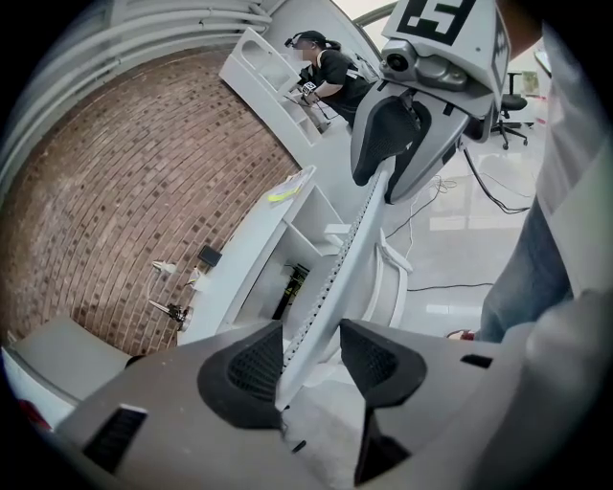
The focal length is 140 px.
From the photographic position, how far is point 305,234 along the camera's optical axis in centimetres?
131.2

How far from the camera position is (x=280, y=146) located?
1.274 m

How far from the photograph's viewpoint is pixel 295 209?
68.8cm

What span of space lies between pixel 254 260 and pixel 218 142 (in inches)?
41.41

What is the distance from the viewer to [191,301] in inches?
29.54

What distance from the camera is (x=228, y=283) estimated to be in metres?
0.541

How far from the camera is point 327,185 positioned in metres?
1.483

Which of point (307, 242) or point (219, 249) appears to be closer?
point (307, 242)

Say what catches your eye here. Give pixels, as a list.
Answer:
- backrest (335, 277)

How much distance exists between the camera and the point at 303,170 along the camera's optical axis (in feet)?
2.445

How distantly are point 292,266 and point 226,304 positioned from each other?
0.817m

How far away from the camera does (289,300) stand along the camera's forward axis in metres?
1.263

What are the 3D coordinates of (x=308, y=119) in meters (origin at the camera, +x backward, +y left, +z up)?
(-1.154, -0.001, 1.262)

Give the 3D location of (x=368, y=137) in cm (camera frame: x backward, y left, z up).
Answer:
(-11.4, -5.7, 10.6)

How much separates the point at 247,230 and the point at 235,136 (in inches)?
34.65

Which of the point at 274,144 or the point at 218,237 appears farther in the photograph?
the point at 274,144

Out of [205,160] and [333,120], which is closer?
[205,160]

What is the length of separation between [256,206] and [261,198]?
0.324 feet
